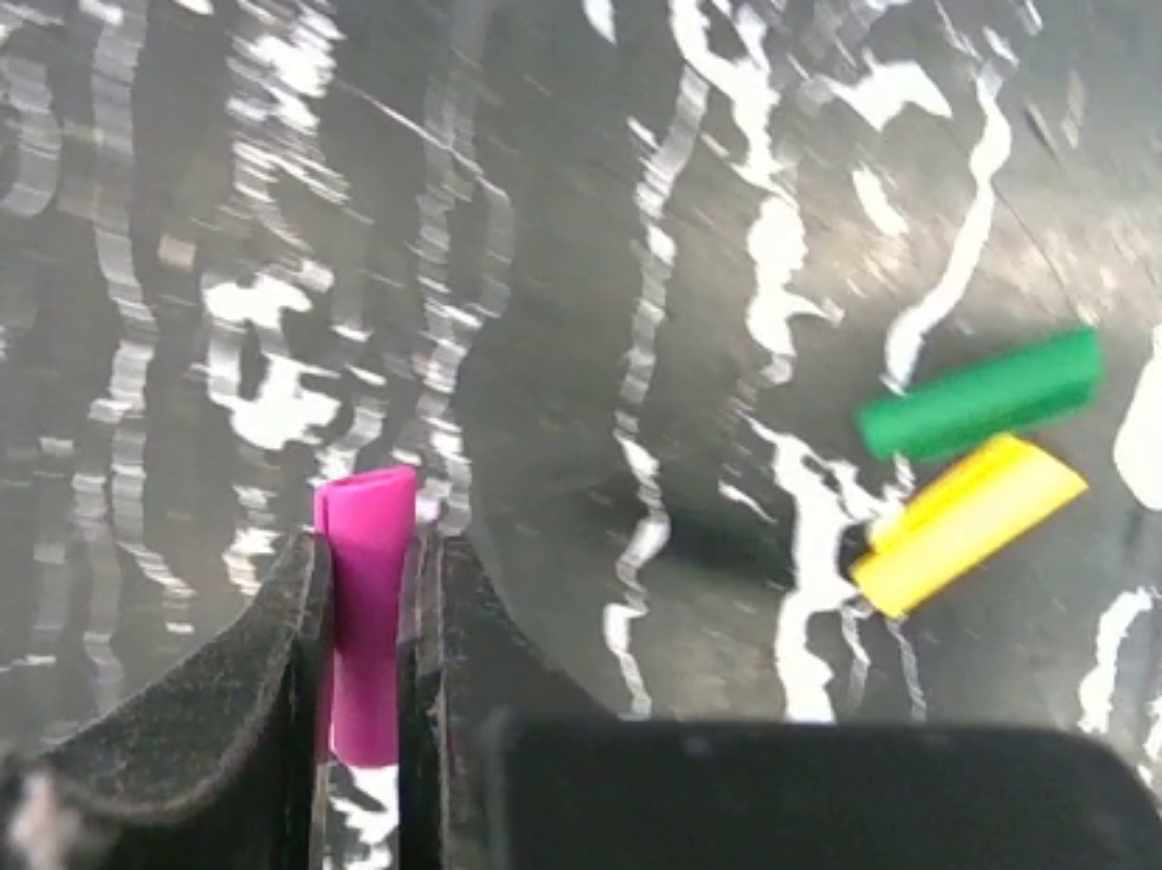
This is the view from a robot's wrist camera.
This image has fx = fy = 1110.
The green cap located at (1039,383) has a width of 1.3cm.
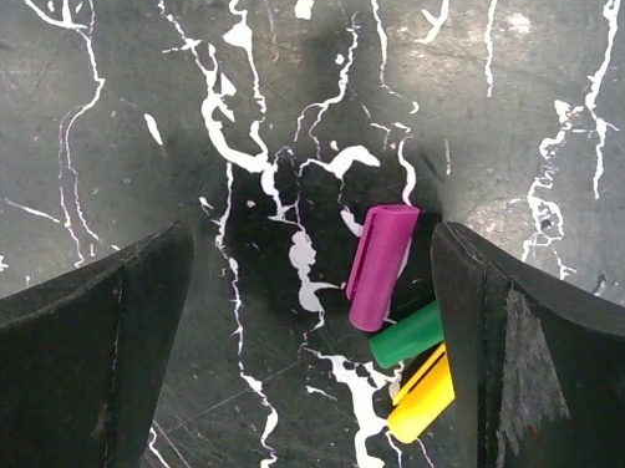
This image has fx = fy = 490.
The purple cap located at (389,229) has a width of 1.4cm.
